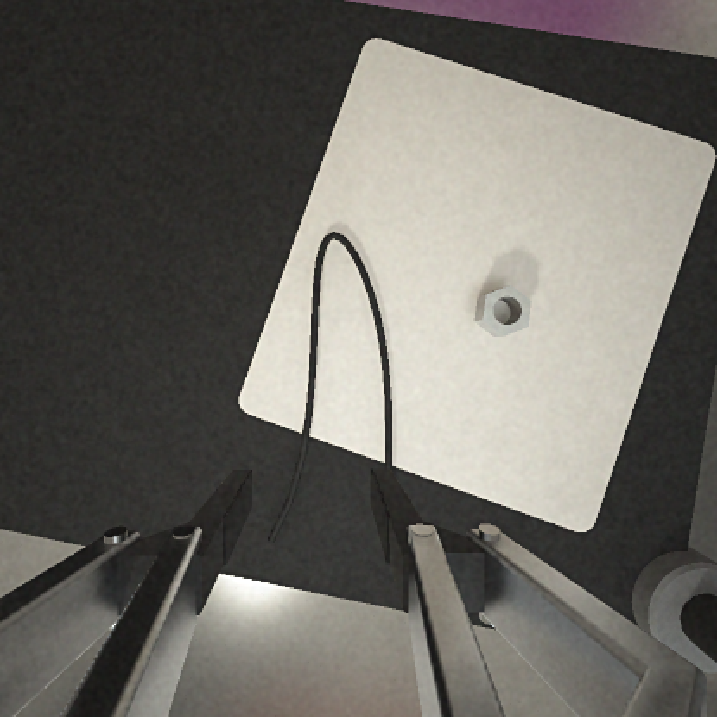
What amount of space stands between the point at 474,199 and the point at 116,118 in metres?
0.34

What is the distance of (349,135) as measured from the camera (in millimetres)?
325

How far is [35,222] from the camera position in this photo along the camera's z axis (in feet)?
1.02

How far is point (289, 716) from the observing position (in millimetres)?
1077

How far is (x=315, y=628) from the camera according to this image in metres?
1.07

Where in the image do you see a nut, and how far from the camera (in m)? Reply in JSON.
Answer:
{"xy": [515, 311], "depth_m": 0.332}

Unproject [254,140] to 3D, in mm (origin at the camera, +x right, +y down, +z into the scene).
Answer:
(-99, -205, 320)

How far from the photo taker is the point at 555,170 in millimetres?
338

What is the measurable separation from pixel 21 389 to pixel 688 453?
607mm

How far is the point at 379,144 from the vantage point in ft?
1.07

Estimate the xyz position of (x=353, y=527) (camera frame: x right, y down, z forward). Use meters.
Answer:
(-0.008, 0.149, 0.343)

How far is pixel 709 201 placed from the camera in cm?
34.8

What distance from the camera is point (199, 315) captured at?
0.33 metres
